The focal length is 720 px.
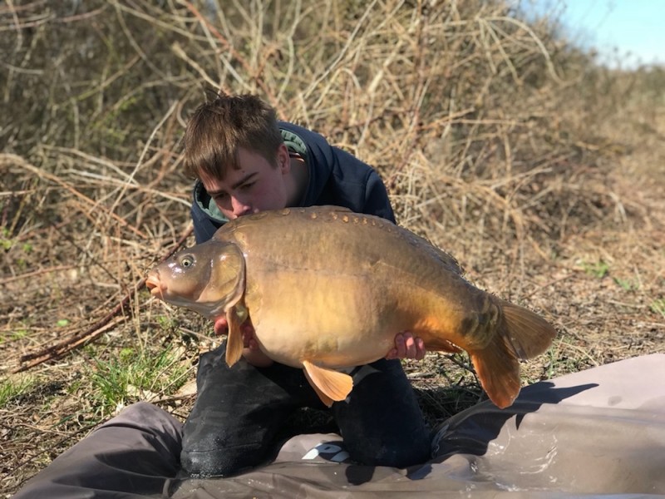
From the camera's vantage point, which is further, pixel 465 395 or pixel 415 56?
pixel 415 56

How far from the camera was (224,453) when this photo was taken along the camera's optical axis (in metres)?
2.04

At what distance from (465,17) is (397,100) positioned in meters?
0.83

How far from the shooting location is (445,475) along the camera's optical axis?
1.88 metres

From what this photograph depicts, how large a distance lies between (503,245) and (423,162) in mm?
727

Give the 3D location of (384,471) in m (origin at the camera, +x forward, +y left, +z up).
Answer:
(1.96, -0.14, -0.61)

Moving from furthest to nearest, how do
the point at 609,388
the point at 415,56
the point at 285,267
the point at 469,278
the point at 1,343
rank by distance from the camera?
the point at 415,56 > the point at 469,278 > the point at 1,343 > the point at 609,388 > the point at 285,267

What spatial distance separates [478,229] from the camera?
4148 millimetres

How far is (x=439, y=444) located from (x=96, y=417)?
1133 mm

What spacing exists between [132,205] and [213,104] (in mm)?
2294

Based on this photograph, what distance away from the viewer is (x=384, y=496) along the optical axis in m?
1.75

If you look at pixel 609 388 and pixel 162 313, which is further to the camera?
pixel 162 313

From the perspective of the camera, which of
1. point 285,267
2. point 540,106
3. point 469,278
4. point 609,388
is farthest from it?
point 540,106

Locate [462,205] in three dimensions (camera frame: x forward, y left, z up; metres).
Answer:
(4.15, -0.75, 0.25)

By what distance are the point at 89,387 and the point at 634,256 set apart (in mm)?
3049

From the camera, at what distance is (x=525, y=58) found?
17.2 ft

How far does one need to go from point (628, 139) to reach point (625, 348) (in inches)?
203

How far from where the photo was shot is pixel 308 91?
393 centimetres

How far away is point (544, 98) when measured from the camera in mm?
5344

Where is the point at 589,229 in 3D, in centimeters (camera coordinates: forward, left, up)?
(472, -169, 13)

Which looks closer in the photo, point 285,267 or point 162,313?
point 285,267

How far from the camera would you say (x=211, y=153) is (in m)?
1.93

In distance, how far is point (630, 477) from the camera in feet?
5.90
